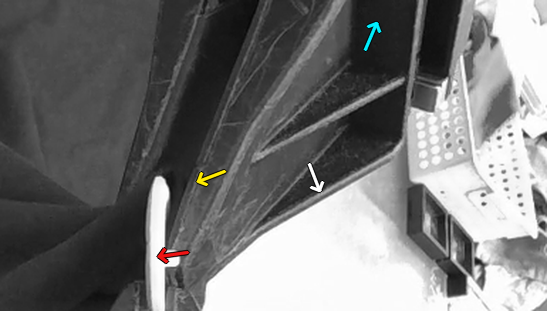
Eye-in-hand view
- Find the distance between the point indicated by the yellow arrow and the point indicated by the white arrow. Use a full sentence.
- In the real scene, the point indicated by the yellow arrow and the point indicated by the white arrow are separated by 4.2 centimetres, point to point.
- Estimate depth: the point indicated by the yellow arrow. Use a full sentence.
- The point indicated by the yellow arrow lies at roughly 14.4 centimetres from the camera.
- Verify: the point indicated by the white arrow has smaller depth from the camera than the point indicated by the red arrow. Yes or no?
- No.
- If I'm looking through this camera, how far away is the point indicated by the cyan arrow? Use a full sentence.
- The point indicated by the cyan arrow is at a depth of 16.6 centimetres.
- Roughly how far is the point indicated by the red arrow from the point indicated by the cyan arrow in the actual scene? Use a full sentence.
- The real-world distance between the point indicated by the red arrow and the point indicated by the cyan arrow is approximately 8.3 centimetres.
